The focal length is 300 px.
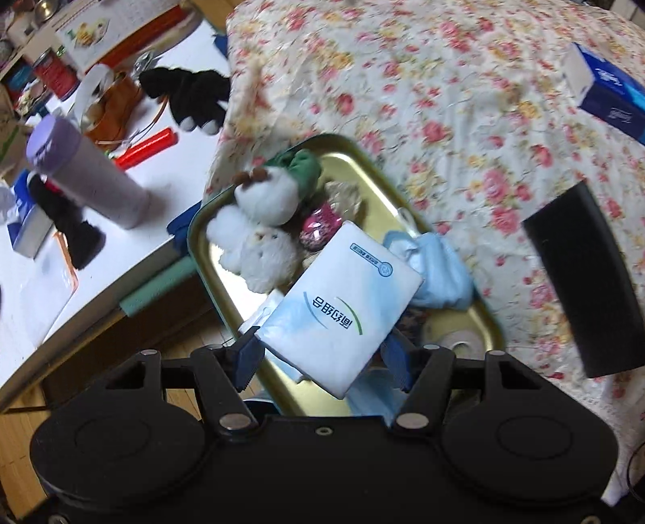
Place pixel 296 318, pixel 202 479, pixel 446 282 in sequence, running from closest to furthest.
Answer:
pixel 202 479, pixel 296 318, pixel 446 282

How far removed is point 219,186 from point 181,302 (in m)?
0.34

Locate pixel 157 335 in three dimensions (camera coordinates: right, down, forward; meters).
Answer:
(-0.359, 0.155, 0.559)

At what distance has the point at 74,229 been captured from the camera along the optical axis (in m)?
0.31

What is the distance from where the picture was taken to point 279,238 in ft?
0.87

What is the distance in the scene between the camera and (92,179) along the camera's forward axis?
0.23 metres

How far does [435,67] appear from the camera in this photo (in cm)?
25.9

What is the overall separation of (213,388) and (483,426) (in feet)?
0.23

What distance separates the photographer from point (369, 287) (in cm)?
12.5

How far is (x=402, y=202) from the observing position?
0.922 ft

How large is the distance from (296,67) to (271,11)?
6.02 inches

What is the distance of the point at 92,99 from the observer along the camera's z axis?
305mm

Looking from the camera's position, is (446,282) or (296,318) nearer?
(296,318)

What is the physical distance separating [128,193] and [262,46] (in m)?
0.27

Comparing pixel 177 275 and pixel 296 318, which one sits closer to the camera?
pixel 296 318

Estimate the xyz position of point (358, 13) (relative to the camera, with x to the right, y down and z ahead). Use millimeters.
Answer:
(44, -334, 299)

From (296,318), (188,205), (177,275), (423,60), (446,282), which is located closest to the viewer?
(296,318)

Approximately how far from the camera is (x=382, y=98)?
0.27m

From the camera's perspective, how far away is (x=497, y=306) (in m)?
0.23

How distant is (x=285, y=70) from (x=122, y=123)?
28.8 centimetres

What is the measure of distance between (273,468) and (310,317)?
74mm

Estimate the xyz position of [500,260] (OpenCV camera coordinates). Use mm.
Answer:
(149, -3, 225)

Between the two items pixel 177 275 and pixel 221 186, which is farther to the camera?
pixel 177 275
